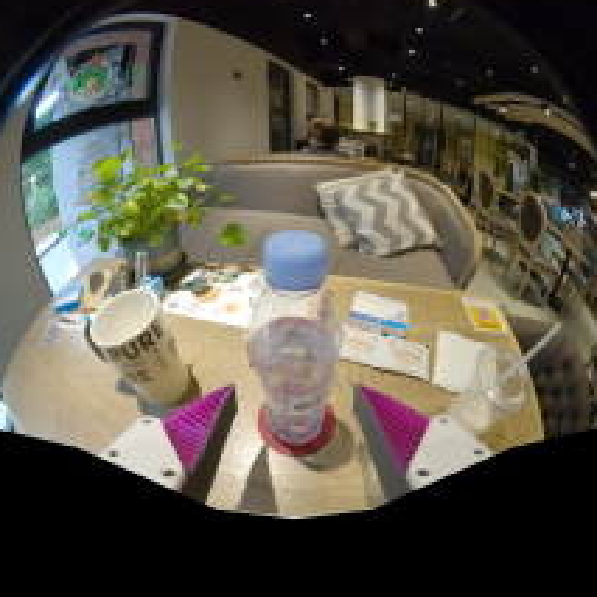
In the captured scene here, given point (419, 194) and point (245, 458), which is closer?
point (245, 458)

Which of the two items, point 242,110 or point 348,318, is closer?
point 348,318

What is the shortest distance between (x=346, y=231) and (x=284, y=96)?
3933 mm

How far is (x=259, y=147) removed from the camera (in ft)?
8.757

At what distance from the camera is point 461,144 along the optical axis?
154.80 inches

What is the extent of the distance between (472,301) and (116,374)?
68.4cm

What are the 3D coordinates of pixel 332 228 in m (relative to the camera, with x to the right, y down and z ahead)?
(0.170, -0.353, 1.193)

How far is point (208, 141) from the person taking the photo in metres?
1.743

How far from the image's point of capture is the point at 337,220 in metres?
1.113

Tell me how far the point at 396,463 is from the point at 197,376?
29.5 cm

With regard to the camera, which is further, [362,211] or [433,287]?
[362,211]

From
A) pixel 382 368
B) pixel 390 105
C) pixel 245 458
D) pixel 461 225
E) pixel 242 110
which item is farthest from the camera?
pixel 390 105

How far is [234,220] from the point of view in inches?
50.00

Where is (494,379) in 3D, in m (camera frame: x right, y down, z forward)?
(0.200, 0.083, 0.175)

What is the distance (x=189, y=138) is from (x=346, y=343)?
1.996 metres

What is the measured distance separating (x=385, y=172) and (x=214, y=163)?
1040 mm

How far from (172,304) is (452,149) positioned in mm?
6502

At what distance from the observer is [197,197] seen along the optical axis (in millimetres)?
1437

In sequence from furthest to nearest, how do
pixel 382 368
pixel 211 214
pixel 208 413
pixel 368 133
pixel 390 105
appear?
pixel 390 105
pixel 368 133
pixel 211 214
pixel 382 368
pixel 208 413

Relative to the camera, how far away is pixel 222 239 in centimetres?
44.1

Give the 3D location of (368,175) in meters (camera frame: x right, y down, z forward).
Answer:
(0.361, -0.631, 1.107)

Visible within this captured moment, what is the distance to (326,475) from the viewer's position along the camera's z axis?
0.207 metres

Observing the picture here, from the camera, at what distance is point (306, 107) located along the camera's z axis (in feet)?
12.878
